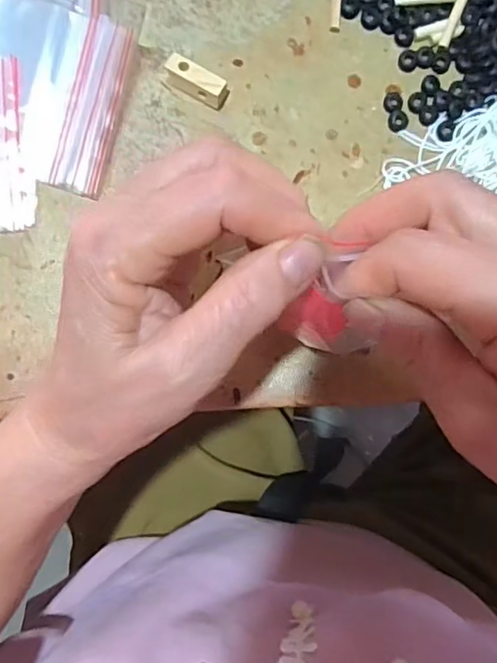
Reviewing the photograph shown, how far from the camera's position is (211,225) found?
0.170 m

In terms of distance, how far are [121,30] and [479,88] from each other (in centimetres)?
18.2

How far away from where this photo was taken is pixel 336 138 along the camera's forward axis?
293 mm

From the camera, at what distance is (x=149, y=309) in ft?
0.605

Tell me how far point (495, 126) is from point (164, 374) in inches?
8.62

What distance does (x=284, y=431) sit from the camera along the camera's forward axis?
17.99 inches

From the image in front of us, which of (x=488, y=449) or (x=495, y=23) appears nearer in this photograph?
(x=488, y=449)

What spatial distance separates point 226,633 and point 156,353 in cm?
16.4

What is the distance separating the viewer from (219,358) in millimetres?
174

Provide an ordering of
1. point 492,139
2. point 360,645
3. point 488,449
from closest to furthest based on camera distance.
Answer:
point 488,449, point 360,645, point 492,139

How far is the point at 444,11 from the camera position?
0.954ft

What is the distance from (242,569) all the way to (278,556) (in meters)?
0.027

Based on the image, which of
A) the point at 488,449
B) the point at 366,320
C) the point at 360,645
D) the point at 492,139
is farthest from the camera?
the point at 492,139

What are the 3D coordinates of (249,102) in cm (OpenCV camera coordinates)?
(0.1, -11.7, 29.4)

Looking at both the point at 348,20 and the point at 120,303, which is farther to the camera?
the point at 348,20

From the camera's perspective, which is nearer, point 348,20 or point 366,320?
point 366,320

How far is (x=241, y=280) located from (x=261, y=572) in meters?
0.205

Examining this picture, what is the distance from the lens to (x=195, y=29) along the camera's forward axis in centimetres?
29.7

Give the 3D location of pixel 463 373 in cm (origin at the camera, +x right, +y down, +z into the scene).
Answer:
(6.6, 1.3, 16.7)

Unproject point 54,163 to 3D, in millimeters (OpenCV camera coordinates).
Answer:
(-96, -83, 289)

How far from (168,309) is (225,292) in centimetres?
2.6

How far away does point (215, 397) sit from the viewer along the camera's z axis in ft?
0.927

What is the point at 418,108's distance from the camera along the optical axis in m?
0.291
